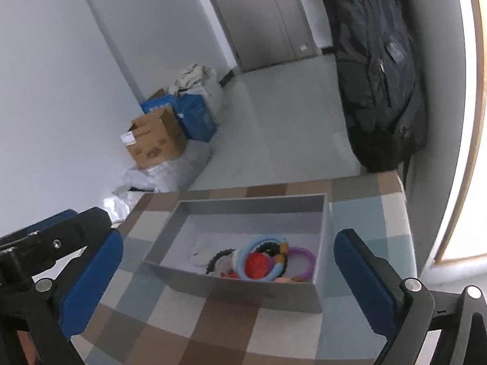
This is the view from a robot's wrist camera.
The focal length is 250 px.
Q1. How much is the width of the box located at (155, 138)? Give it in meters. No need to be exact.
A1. 0.30 meters.

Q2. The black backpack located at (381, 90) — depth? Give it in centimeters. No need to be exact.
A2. 35 centimeters.

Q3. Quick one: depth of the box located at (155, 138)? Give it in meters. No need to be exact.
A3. 1.19 meters.

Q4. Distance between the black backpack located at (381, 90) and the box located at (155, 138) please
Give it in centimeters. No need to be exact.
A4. 104 centimeters.

